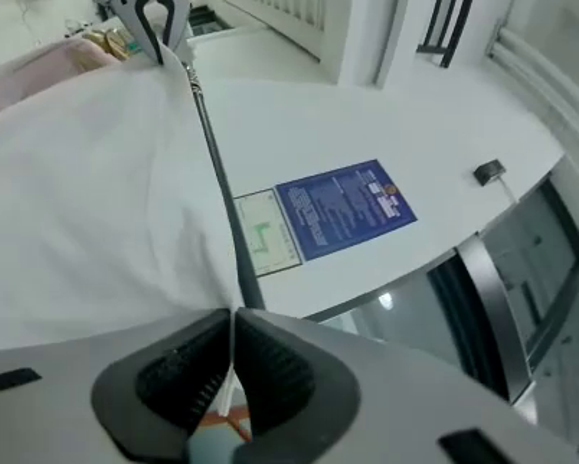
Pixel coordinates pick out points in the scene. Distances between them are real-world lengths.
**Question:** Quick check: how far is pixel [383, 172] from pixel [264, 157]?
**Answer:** around 486 mm

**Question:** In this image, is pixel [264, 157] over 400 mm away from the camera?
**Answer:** yes

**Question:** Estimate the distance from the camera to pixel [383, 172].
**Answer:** around 861 mm

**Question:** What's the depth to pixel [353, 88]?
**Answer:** around 1152 mm

